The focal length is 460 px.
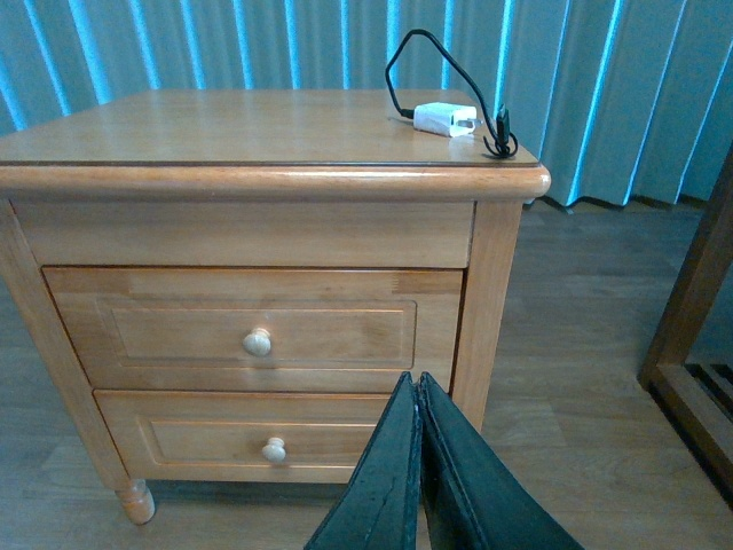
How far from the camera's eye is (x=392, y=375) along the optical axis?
0.450 m

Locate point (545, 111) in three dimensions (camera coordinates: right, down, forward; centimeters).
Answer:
(54.9, -52.0, 139.5)

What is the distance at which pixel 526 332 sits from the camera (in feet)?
3.165

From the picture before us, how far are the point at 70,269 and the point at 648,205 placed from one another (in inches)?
69.31

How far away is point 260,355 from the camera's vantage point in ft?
1.372

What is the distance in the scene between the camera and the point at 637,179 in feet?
5.050

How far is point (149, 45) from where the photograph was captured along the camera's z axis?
49.58 inches

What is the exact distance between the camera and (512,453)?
70.6cm

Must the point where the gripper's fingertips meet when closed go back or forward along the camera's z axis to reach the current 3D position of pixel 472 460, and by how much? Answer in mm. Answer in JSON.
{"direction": "back", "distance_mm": 29}

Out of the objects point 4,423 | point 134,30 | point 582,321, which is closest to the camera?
point 4,423

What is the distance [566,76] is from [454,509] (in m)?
1.560

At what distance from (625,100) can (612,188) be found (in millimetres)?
289

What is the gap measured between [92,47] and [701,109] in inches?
69.79

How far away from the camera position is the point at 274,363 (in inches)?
17.50

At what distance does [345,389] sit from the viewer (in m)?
0.461

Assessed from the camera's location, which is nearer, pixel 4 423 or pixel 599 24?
pixel 4 423

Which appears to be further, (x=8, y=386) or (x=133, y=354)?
(x=8, y=386)

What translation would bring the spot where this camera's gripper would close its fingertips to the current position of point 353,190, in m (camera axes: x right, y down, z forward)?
(-0.018, -0.089, 0.238)

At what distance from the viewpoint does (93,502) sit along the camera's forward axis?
0.633m

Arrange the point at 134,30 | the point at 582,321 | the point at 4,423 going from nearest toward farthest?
the point at 4,423 → the point at 582,321 → the point at 134,30

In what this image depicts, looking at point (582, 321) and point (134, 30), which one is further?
point (134, 30)

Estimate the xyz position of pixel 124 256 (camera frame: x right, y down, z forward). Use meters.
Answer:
(-0.206, -0.021, 0.384)

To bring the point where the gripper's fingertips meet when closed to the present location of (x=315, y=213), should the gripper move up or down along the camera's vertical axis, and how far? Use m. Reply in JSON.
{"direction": "up", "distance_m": 0.075}

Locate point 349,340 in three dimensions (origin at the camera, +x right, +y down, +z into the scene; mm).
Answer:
(-16, 56, 428)

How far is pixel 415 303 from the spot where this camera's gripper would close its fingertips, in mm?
305

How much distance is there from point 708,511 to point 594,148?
1166 millimetres

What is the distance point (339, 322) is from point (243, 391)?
13.5 centimetres
